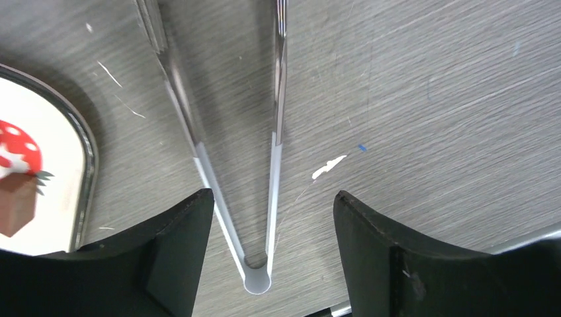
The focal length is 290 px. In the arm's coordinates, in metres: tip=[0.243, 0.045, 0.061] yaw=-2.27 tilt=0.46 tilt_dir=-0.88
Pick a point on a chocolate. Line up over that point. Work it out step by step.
Chocolate: at (18, 184)
Going straight down, the gripper lands at: (265, 156)
Gap right in the image ~ -0.150 m
Gap up in the image ~ -0.005 m
Image right, in the arm's axes = (cos(yaw), sin(yaw)) = (cos(-2.27), sin(-2.27)) = (-0.644, -0.765)
Image up, in the arm's axes = (-sin(yaw), cos(yaw)) = (0.765, -0.644)
Move = gap right * image right + gap up * image up = -0.150 * (-0.644, -0.765) + (-0.005) * (0.765, -0.644) = (0.093, 0.118) m
Goal = tip + move = (0.243, 0.045) + (0.093, 0.118) = (0.336, 0.163) m
Distance to move = sqrt(0.093**2 + 0.118**2) = 0.150 m
Lined up before the move (within 0.02 m)? 0.150 >= 0.02, so no
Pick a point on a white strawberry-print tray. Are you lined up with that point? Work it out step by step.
White strawberry-print tray: at (43, 153)
Going straight down, the gripper lands at: (265, 156)
Gap right in the image ~ -0.137 m
Gap up in the image ~ 0.011 m
Image right, in the arm's axes = (cos(yaw), sin(yaw)) = (cos(-2.27), sin(-2.27)) = (-0.644, -0.765)
Image up, in the arm's axes = (-sin(yaw), cos(yaw)) = (0.765, -0.644)
Move = gap right * image right + gap up * image up = -0.137 * (-0.644, -0.765) + 0.011 * (0.765, -0.644) = (0.097, 0.098) m
Goal = tip + move = (0.243, 0.045) + (0.097, 0.098) = (0.340, 0.143) m
Distance to move = sqrt(0.097**2 + 0.098**2) = 0.138 m
Lined up (within 0.02 m)? 0.138 >= 0.02, so no
